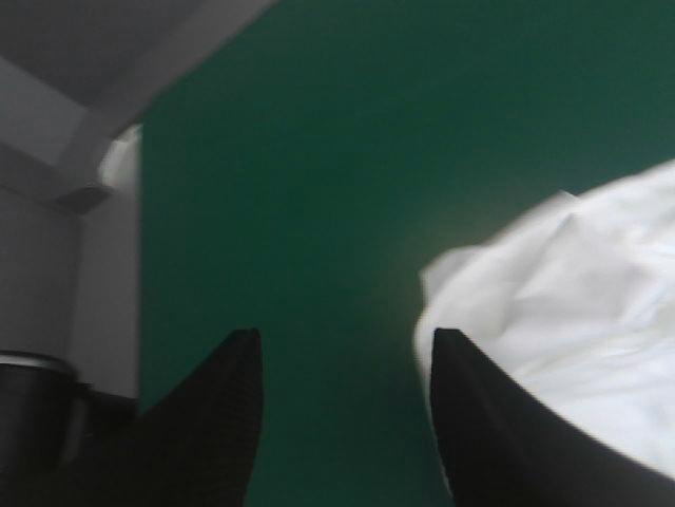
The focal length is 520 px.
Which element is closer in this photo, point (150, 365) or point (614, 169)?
point (614, 169)

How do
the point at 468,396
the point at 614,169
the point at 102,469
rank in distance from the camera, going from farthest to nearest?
the point at 614,169 > the point at 468,396 > the point at 102,469

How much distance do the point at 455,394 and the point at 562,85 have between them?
0.25 m

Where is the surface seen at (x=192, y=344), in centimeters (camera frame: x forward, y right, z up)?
(36.8, -10.1, -8.1)

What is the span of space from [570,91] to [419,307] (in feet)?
0.48

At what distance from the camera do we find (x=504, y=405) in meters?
0.09

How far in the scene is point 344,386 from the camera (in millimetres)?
286

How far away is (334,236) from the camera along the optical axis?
1.103ft

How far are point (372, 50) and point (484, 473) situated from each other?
355mm

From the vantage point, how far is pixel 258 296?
351mm

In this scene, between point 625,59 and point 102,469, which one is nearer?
point 102,469

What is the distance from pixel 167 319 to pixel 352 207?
0.17m

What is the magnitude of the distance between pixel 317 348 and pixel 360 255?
6.1 centimetres

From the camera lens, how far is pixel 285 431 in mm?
295

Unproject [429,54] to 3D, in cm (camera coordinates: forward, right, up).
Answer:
(35.7, 6.4, 11.9)

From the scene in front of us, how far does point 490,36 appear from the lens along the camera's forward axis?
1.098 feet

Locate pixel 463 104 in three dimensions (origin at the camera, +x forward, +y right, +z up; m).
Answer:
(0.324, 0.079, 0.077)

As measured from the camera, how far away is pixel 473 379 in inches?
3.66

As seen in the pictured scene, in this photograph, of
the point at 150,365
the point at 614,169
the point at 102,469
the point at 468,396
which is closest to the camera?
the point at 102,469

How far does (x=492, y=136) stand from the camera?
0.30 m

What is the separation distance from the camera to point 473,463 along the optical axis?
90 millimetres

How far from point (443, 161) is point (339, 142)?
0.288 feet
